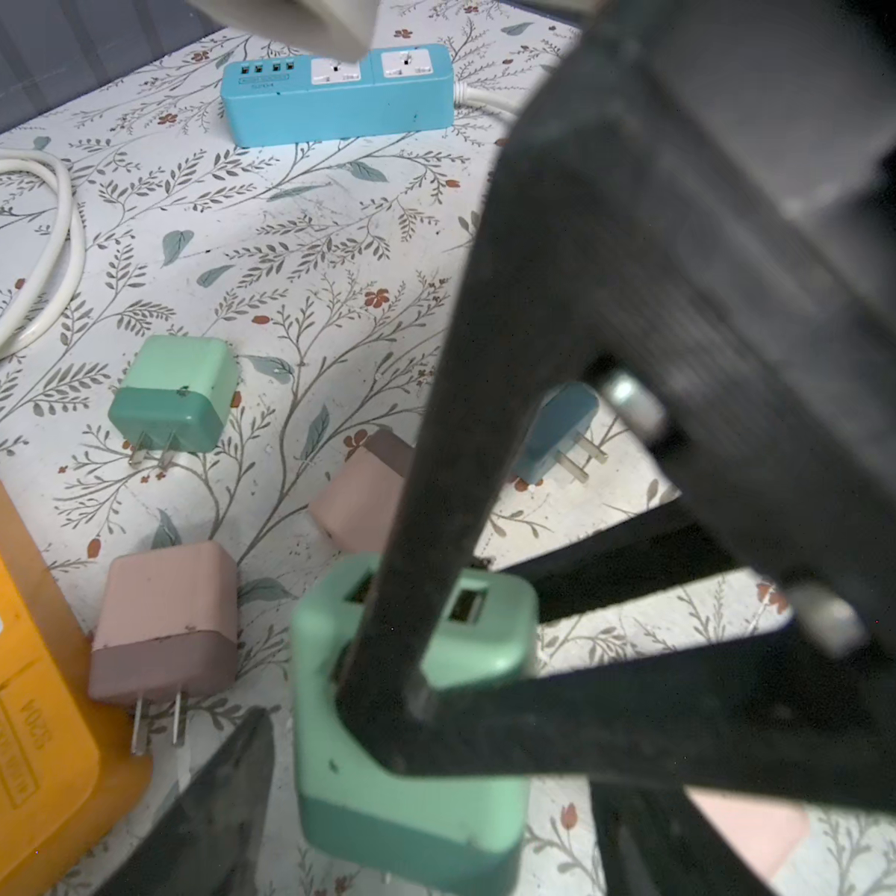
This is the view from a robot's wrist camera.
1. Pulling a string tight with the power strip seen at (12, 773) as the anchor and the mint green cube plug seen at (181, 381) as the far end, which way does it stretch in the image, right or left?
Right.
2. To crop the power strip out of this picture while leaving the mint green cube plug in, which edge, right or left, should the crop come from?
Left.
